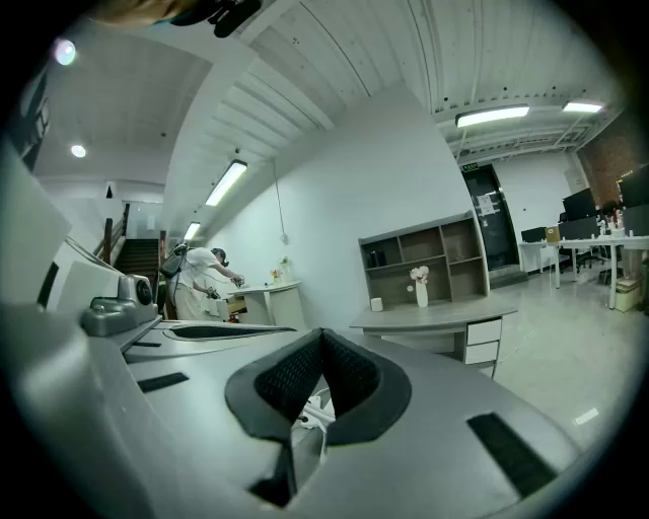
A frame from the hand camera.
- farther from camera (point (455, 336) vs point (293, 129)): point (293, 129)
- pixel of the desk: (437, 316)
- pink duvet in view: nope
